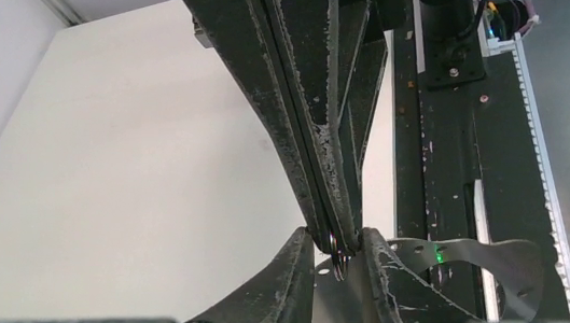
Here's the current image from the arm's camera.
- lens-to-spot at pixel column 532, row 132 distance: 467 mm.
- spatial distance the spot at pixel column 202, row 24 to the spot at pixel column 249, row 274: 429 mm.
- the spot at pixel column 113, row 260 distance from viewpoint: 611 mm.
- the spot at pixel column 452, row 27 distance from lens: 568 mm.
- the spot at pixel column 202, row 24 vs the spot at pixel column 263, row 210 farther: The spot at pixel column 263, row 210.
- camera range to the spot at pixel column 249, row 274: 518 mm.
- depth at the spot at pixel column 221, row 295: 518 mm.
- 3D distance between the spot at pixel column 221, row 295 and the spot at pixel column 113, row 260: 174 mm.
